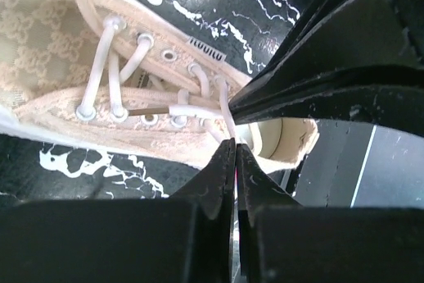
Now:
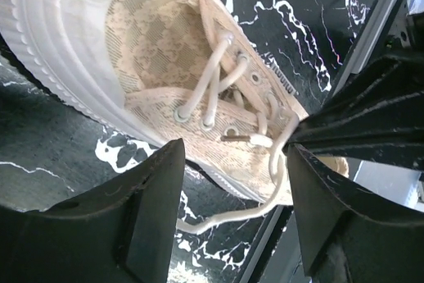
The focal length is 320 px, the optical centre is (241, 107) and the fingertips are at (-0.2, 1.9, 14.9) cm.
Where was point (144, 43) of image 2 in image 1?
[29, 52]
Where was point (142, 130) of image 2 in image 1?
[54, 138]
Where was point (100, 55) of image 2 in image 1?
out of view
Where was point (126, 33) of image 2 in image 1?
out of view
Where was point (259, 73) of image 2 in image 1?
[173, 50]
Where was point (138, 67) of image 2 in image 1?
[31, 78]
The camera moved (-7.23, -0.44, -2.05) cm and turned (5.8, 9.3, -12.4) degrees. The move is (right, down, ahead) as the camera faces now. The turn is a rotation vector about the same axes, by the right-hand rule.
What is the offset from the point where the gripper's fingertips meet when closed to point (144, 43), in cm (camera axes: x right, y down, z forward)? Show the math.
In image 1: (29, 52)
Lens distortion: small
Corrected for the turn = (29, 52) rotated by (-5.8, -9.3, 12.4) degrees = (-33, 25)
Disparity in x = -33 - 144 = -177 px
Pixels from centre = -33 - 241 = -274 px
Depth = (focal length * move right - pixels from centre * move ahead) / disparity = (320 * (-7.23) - (-274) * (-2.05)) / (-177) = (-2313.6 - 561.7) / (-177) = -2875.3 / (-177) = 16.2 cm
Right of the camera = (x - centre x) * depth / focal length = (144 - 241) * 16.2 / 320 = -4.9 cm
Down from the camera = (y - centre y) * depth / focal length = (43 - 107) * 16.2 / 320 = -3.2 cm
Offset = (right, down, depth) - fingertips = (-4.9, -3.2, 16.2) - (-0.2, 1.9, 14.9) = (-4.7, -5.1, 1.3) cm
Is that point where the fingertips would close? no
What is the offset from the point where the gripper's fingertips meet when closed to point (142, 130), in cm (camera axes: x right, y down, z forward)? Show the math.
In image 1: (54, 138)
Lens distortion: small
Corrected for the turn = (54, 138) rotated by (-5.8, -9.3, 12.4) degrees = (-32, 124)
Disparity in x = -32 - 142 = -174 px
Pixels from centre = -32 - 241 = -273 px
Depth = (focal length * move right - pixels from centre * move ahead) / disparity = (320 * (-7.23) - (-273) * (-2.05)) / (-174) = (-2313.6 - 559.65) / (-174) = -2873.25 / (-174) = 16.5 cm
Right of the camera = (x - centre x) * depth / focal length = (142 - 241) * 16.5 / 320 = -5.1 cm
Down from the camera = (y - centre y) * depth / focal length = (130 - 107) * 16.5 / 320 = 1.2 cm
Offset = (right, down, depth) - fingertips = (-5.1, 1.2, 16.5) - (-0.2, 1.9, 14.9) = (-4.9, -0.7, 1.6) cm
Is that point where the fingertips would close? no
